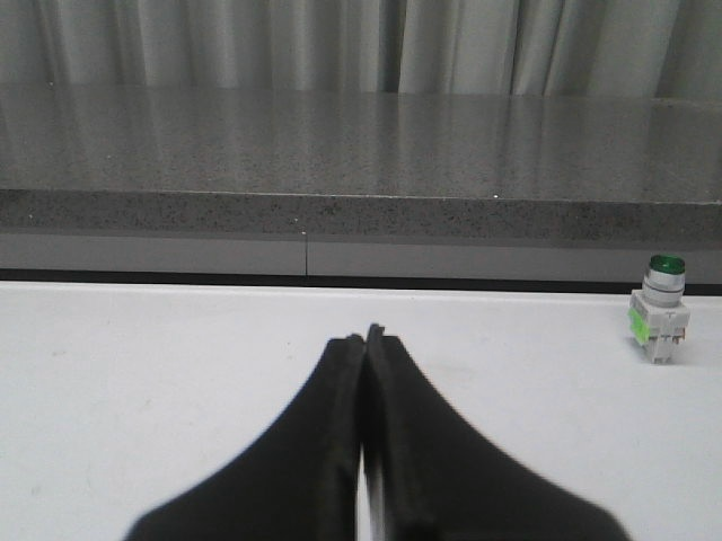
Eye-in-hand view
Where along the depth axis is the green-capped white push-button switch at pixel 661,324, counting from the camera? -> 16.6 inches.
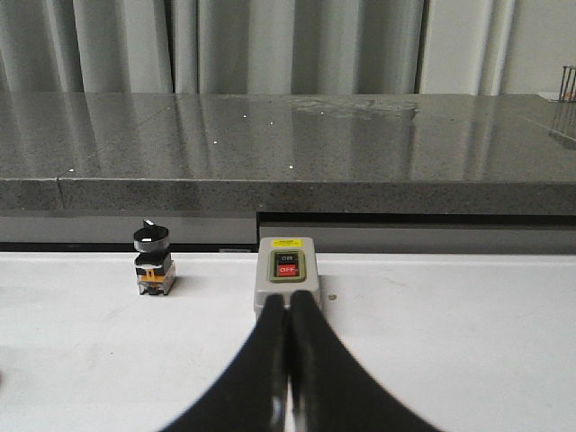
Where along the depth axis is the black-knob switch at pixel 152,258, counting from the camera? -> 16.7 inches.
